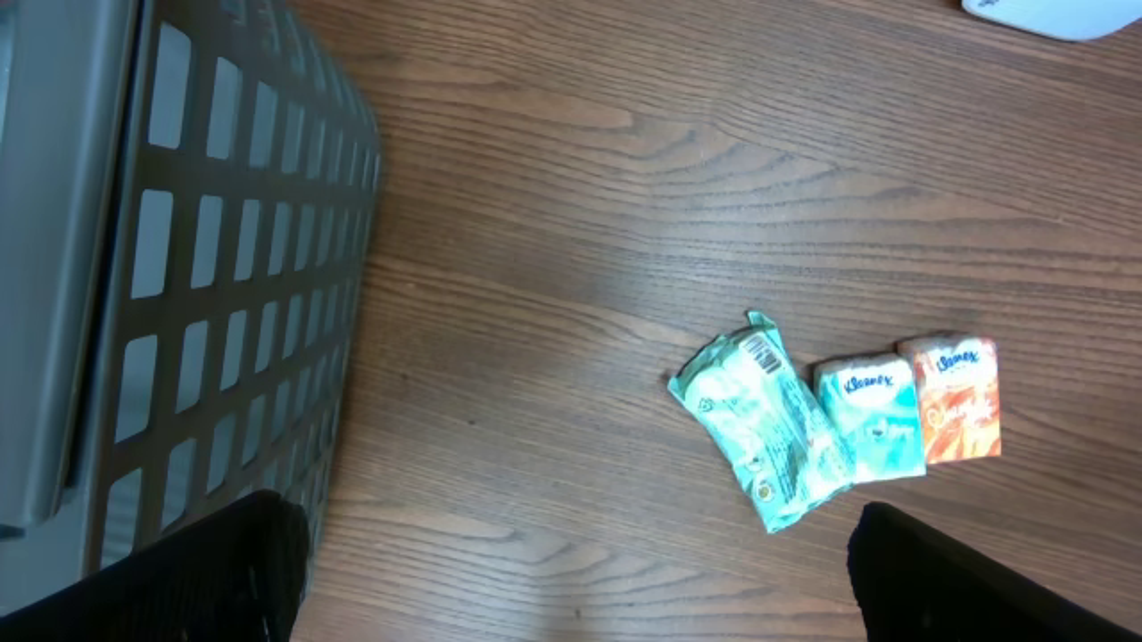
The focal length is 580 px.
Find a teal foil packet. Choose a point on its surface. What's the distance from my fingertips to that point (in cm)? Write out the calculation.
Where the fingertips would meet: at (568, 528), depth ≈ 9.5 cm
Teal foil packet: at (739, 389), depth ≈ 35.8 cm
Ahead = object depth - fingertip depth = 35.8 - 9.5 = 26.3 cm
Right of the fingertips ≈ 10.3 cm
Down from the fingertips ≈ 0.7 cm
Straight-line distance = √(ahead² + right² + down²) = √(26.3² + 10.3² + 0.7²) = 28.3 cm
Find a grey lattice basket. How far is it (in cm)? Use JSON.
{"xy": [243, 189], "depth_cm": 17.2}
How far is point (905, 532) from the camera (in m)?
0.082
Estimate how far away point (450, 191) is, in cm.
36.6
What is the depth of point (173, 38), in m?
0.125
